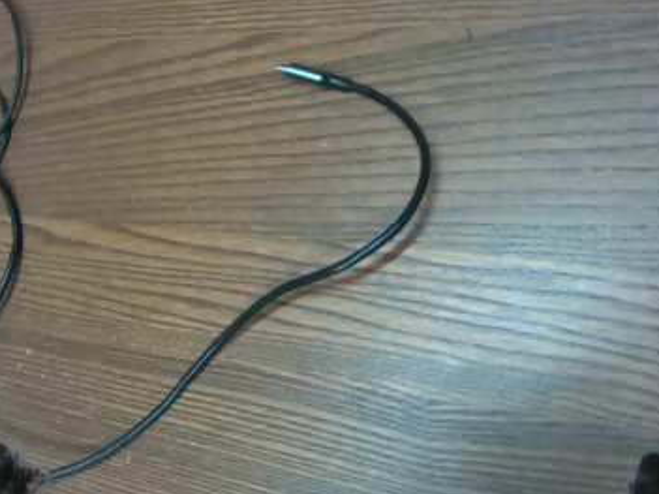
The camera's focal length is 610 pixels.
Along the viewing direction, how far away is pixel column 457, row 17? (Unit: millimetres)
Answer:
Maybe 321 mm.
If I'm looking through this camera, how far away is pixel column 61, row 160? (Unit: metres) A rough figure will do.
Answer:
I'd say 0.39 m.
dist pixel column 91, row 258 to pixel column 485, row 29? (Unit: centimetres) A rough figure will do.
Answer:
Around 26 cm, point to point.
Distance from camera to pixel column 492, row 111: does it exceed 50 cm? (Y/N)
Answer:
N
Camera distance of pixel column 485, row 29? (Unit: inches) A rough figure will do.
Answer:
12 in, roughly.
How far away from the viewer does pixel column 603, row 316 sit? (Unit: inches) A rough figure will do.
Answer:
That's 11 in.
